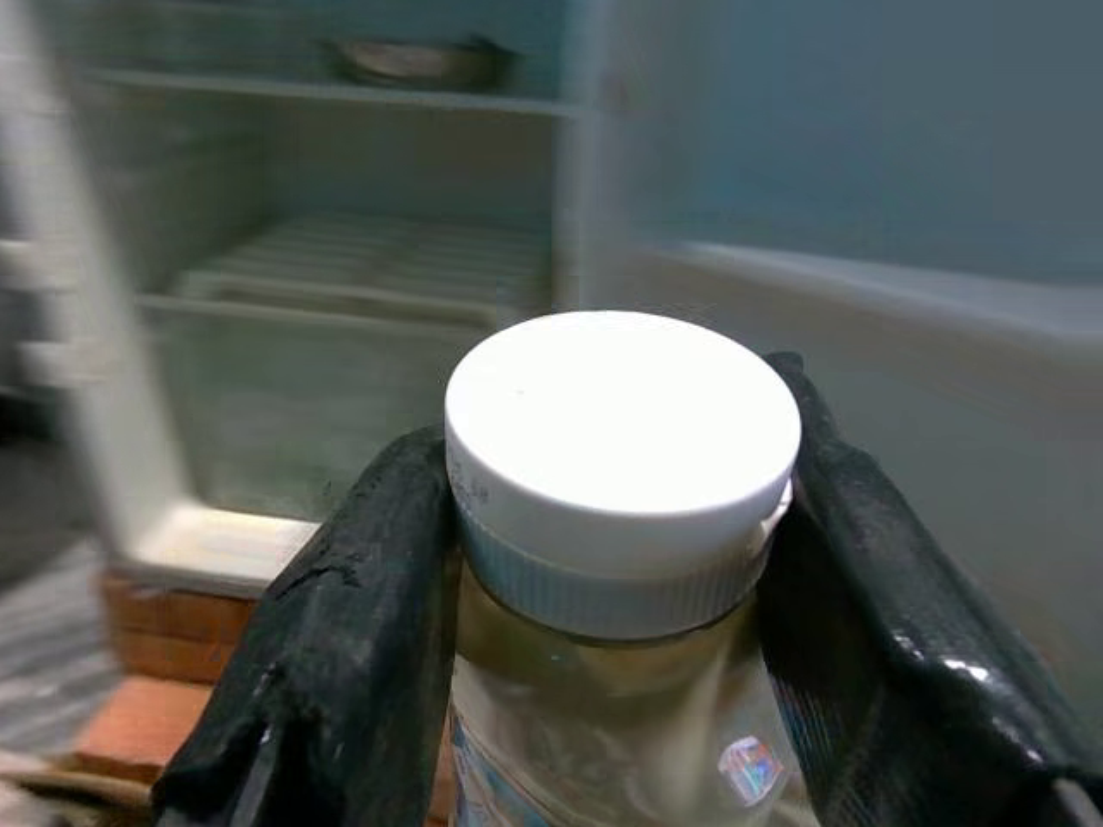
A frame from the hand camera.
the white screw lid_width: 0.034 m
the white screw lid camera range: 0.069 m
